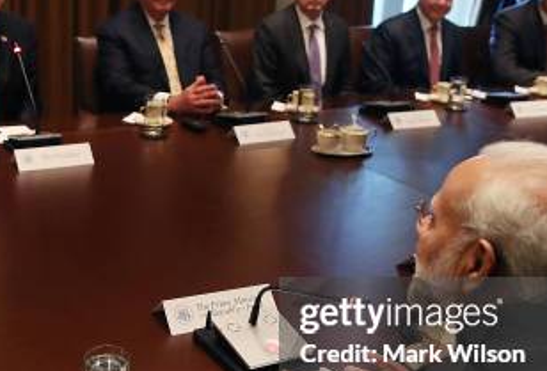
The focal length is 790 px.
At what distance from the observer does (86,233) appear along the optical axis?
1680 millimetres

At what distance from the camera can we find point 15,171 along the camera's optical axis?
80.9 inches

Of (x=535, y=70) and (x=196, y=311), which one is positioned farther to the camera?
(x=535, y=70)

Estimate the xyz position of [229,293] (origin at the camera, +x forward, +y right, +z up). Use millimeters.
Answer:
(1400, -78, -193)

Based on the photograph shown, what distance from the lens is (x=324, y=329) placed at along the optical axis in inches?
54.6

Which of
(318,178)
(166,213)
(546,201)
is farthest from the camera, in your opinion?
(318,178)

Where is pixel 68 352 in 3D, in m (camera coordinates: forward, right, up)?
(1.22, -0.32, -0.27)

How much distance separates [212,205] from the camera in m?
1.92

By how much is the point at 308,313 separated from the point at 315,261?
0.73 ft

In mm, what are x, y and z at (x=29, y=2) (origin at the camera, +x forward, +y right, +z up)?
(4421, -1399, 1052)

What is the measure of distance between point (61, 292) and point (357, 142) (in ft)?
4.15

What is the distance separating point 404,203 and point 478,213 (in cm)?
106

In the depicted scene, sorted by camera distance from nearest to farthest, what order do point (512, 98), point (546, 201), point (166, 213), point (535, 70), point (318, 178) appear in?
point (546, 201)
point (166, 213)
point (318, 178)
point (512, 98)
point (535, 70)

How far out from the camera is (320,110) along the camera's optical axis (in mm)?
2987

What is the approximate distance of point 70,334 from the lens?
1.27m

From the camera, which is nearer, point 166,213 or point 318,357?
point 318,357

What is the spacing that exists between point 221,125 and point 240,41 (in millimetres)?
1156

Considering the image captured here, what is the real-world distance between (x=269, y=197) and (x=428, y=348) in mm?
759

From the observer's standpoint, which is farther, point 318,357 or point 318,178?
point 318,178

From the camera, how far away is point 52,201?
1855 mm

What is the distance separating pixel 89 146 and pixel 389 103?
126 centimetres

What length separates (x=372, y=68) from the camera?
3934 millimetres

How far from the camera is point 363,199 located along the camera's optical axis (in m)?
2.06
